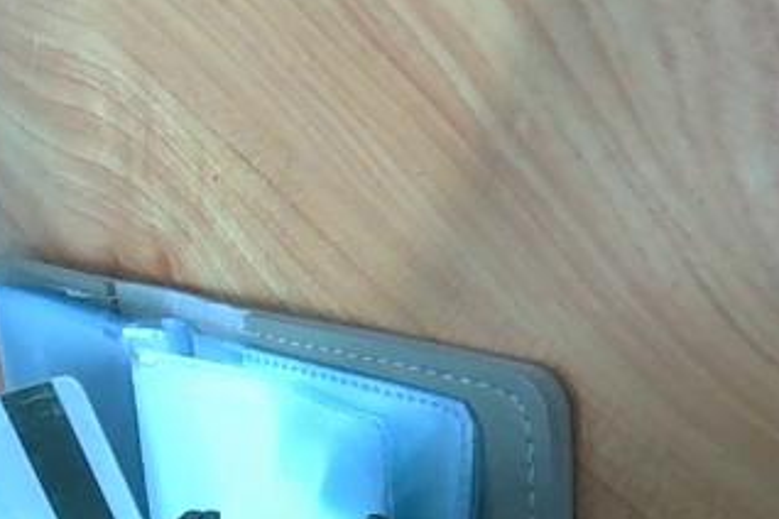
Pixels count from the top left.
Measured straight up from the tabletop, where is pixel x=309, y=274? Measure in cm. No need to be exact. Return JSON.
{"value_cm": 0}
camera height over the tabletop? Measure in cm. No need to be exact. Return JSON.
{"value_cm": 9}
